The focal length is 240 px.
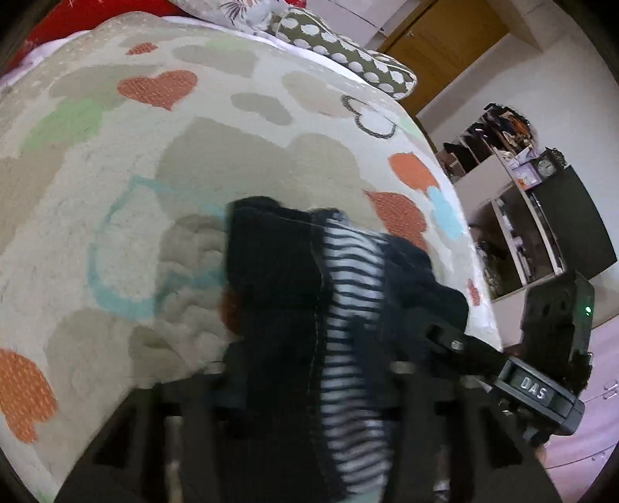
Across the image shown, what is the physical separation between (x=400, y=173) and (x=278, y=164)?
18.4cm

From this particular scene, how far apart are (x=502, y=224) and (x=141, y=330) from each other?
158.1cm

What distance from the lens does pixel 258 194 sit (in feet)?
0.54

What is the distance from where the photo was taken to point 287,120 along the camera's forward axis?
225 mm

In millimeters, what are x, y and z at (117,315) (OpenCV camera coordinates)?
(-96, 31, 87)

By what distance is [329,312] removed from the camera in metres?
0.10

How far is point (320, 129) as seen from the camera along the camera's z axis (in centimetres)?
25.0

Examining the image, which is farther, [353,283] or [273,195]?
[273,195]

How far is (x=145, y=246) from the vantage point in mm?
109

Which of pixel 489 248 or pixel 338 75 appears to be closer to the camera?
pixel 338 75

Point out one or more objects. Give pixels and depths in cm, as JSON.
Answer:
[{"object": "pants", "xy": [279, 279], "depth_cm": 11.1}]

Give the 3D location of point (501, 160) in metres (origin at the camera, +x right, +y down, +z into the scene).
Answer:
(1.234, -0.598, 1.087)

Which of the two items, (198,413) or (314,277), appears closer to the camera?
(198,413)

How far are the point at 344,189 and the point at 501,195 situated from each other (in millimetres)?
1519

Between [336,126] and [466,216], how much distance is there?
4.866 ft

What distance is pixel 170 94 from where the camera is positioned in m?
0.17

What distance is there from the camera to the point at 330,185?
209mm

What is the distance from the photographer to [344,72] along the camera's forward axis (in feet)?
1.44
